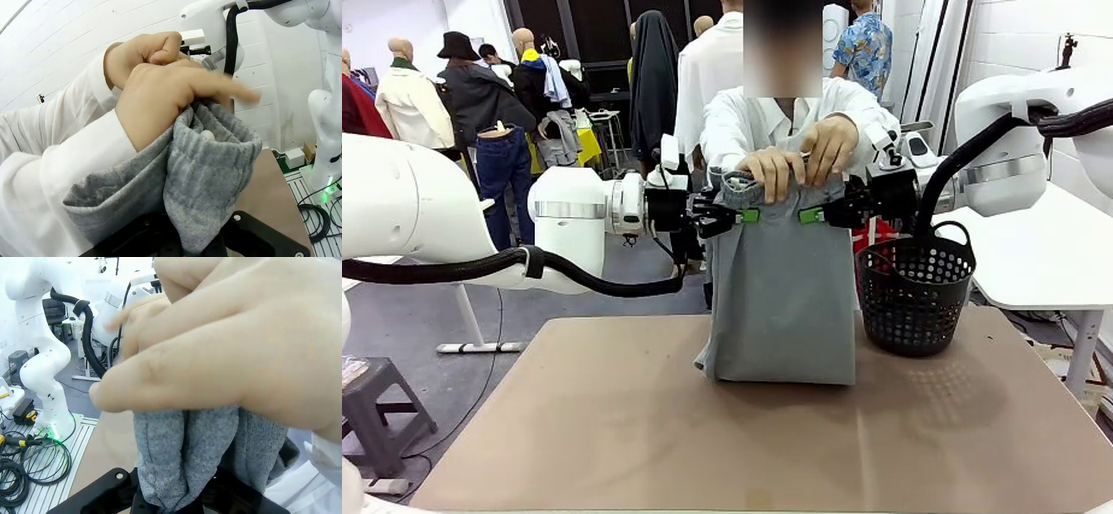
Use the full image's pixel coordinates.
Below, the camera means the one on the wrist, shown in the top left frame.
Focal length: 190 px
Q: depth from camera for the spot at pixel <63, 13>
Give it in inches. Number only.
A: 57.0
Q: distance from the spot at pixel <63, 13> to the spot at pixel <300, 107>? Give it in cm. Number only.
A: 250.6
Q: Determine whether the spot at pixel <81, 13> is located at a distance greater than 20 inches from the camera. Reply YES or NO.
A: YES.
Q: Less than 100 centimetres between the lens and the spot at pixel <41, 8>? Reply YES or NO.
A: NO.
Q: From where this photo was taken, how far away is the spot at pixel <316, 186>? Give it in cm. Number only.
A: 60.9
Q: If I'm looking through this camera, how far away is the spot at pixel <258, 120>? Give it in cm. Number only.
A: 172.0
